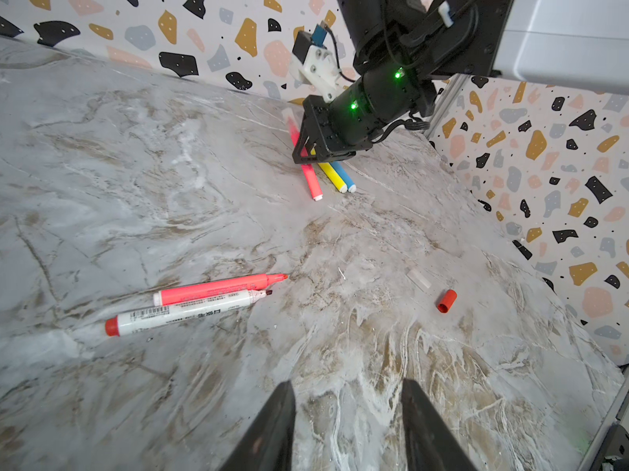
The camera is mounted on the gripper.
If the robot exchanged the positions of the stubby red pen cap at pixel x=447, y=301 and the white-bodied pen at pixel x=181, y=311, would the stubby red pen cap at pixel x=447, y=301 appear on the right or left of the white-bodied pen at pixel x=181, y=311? left
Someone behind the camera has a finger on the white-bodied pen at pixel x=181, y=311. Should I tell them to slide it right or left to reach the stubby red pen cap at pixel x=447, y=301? right
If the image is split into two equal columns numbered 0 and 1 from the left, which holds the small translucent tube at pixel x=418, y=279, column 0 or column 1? column 1
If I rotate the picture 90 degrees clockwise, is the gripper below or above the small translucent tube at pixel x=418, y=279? above
